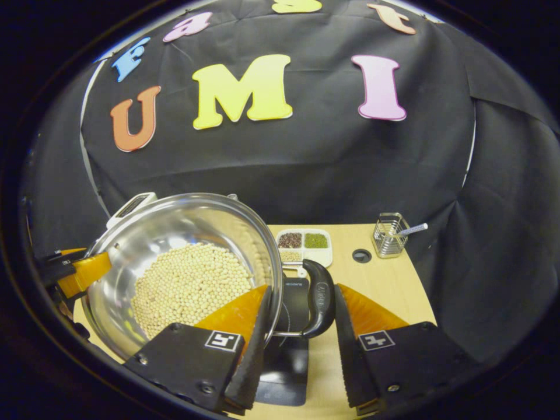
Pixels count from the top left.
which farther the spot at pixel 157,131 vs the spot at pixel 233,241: the spot at pixel 157,131
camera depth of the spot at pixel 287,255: 48.5 cm
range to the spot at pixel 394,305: 30.1 cm
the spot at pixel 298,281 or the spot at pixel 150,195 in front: the spot at pixel 298,281
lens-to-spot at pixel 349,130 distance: 53.1 cm
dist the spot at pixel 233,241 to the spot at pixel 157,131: 68.9 cm
